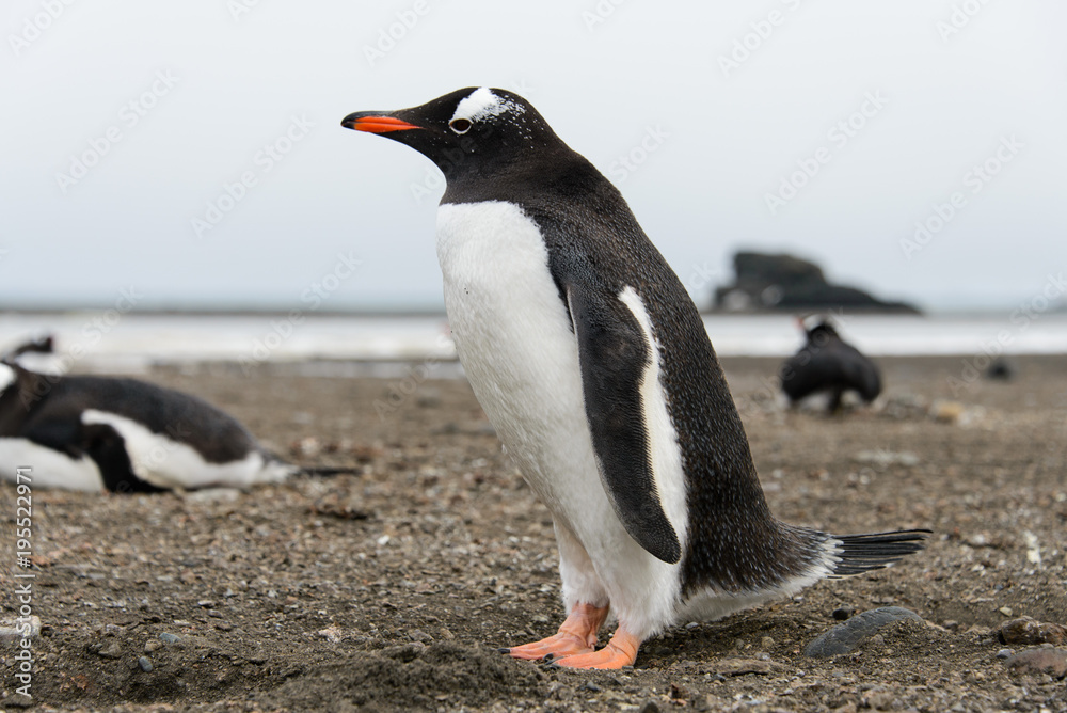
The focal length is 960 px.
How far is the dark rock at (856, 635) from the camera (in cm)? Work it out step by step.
Edge pixels: (804, 653), (909, 609)
Real span ≈ 34.1 cm
Span in the image = √((909 - 804)² + (653 - 609)²) = 114 px
Depth = focal length · real span / span in the image = 960 · 34.1 / 114 = 287.2 cm
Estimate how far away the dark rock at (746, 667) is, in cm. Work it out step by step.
Edge pixels: (714, 668), (785, 665)
Real span ≈ 18.9 cm
Span in the image = √((785 - 714)² + (668 - 665)²) = 71 px
Depth = focal length · real span / span in the image = 960 · 18.9 / 71 = 255.5 cm
